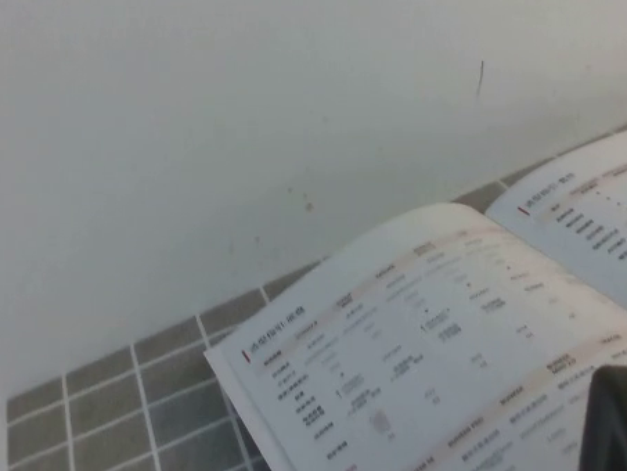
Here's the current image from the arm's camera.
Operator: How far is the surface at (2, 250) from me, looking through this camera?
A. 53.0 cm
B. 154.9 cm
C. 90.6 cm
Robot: A
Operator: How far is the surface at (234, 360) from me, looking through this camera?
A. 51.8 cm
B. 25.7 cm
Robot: A
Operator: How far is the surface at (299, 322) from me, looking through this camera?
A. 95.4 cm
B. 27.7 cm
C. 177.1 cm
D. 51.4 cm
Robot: D
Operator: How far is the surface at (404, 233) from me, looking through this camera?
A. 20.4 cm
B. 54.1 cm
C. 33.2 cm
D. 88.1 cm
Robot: B
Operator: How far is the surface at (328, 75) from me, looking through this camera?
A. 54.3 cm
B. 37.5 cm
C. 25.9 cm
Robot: A
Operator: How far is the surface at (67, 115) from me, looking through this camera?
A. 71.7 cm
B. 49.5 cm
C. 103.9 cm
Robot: B
